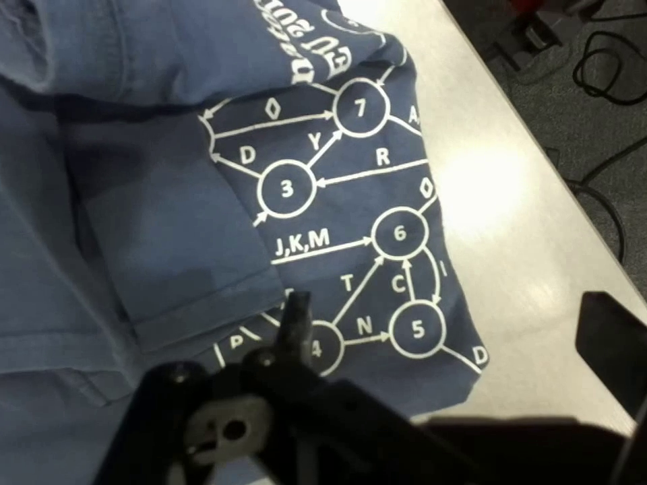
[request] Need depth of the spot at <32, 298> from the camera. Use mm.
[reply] Seen from the camera, the spot at <32, 298> lies at a depth of 229 millimetres.
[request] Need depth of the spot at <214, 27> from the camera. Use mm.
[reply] Seen from the camera, the spot at <214, 27> lies at a depth of 223 millimetres.
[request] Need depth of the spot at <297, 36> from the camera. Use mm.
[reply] Seen from the camera, the spot at <297, 36> lies at a depth of 228 millimetres.
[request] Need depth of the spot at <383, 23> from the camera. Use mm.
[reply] Seen from the camera, the spot at <383, 23> lies at a depth of 246 millimetres.
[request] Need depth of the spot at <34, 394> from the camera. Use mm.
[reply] Seen from the camera, the spot at <34, 394> lies at a depth of 232 millimetres.
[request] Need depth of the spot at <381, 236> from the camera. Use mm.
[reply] Seen from the camera, the spot at <381, 236> lies at a depth of 245 millimetres.
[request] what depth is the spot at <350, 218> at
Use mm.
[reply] From the look of it, the spot at <350, 218> is 242 millimetres from the camera.
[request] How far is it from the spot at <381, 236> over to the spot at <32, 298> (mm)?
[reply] The spot at <381, 236> and the spot at <32, 298> are 163 millimetres apart.
